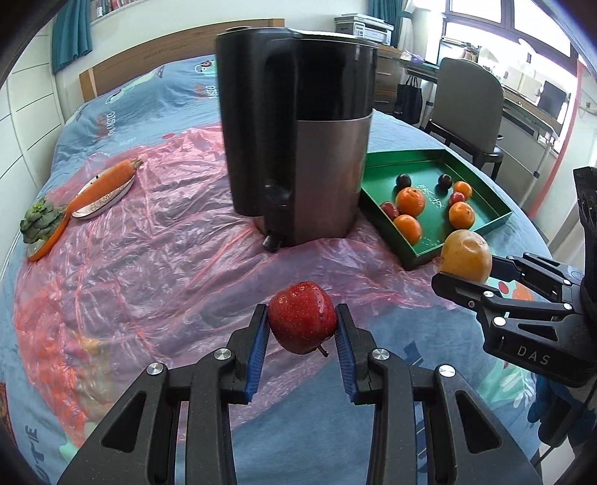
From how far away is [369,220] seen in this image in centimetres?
30.5

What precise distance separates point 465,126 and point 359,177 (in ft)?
3.637

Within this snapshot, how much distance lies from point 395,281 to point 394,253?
1.90 inches

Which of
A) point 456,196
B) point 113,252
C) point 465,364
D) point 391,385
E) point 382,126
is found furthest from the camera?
point 382,126

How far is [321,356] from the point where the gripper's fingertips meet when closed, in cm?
8.4

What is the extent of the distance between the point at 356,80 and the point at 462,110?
114.6cm

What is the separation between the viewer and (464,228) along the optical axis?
276 millimetres

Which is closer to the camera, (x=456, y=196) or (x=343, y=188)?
(x=343, y=188)

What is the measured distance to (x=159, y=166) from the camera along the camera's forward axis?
0.396m

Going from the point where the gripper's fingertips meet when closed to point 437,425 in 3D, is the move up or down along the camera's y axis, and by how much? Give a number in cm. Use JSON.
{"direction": "down", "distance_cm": 2.0}

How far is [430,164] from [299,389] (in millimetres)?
485

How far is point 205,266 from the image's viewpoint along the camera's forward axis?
0.815 feet

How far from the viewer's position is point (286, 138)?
0.175m

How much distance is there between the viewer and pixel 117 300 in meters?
0.212

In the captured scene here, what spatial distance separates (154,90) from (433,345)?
51.08 inches

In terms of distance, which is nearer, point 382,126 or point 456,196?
point 456,196

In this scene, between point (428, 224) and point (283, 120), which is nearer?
point (283, 120)

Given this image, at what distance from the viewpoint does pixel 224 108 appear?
0.114 metres

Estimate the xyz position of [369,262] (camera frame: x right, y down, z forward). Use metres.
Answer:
(0.079, 0.012, 0.248)

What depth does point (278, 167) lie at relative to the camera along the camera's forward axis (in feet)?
0.645

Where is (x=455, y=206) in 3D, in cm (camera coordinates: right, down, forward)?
(23.5, -7.0, 28.4)

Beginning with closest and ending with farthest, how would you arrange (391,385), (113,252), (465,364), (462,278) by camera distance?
(391,385)
(462,278)
(465,364)
(113,252)

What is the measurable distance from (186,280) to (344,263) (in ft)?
0.583

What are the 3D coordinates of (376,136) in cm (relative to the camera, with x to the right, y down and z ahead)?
(18.9, -28.3, 48.9)

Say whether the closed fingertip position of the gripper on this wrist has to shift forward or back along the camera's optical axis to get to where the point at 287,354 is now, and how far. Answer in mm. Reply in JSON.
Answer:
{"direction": "forward", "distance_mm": 61}

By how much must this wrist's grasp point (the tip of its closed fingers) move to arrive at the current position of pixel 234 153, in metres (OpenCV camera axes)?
(-0.043, -0.100, 0.007)

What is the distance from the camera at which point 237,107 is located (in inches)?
4.44
